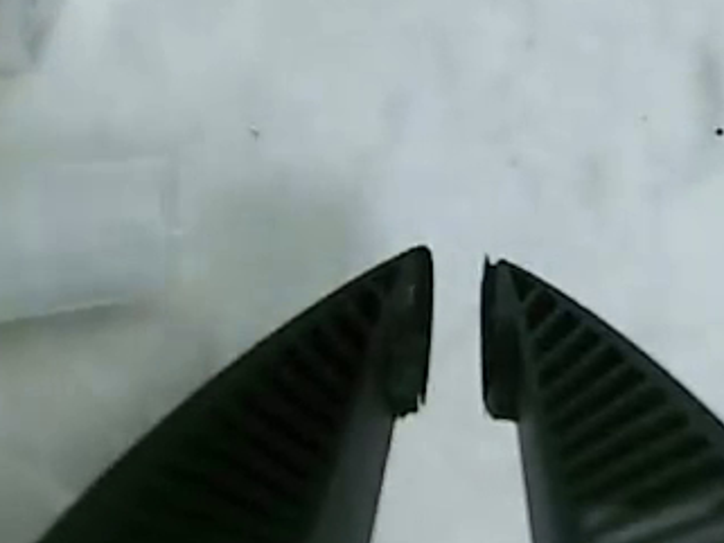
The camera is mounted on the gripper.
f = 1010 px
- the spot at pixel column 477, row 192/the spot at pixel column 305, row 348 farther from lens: the spot at pixel column 477, row 192
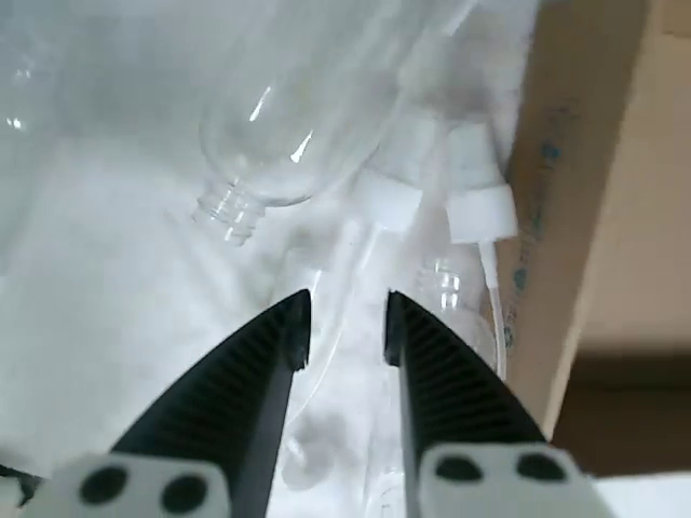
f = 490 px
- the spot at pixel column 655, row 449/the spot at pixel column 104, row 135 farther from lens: the spot at pixel column 655, row 449
